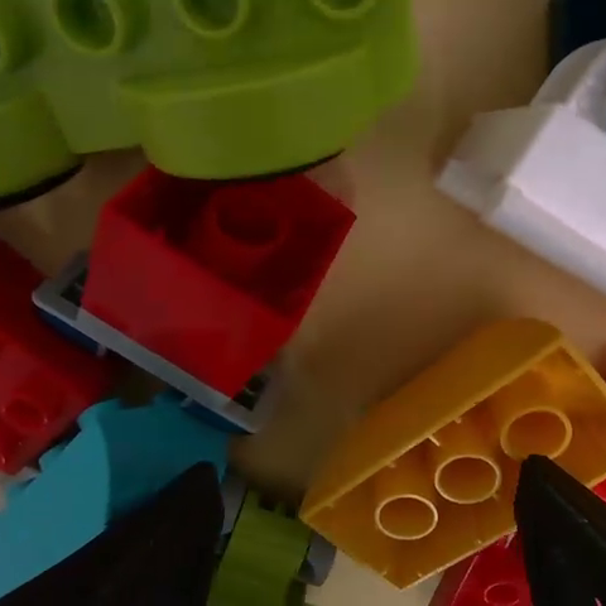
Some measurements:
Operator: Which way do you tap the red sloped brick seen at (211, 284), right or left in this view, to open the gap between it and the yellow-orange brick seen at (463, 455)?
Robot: Left
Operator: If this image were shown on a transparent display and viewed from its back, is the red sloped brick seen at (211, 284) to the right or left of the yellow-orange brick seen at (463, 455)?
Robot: Right
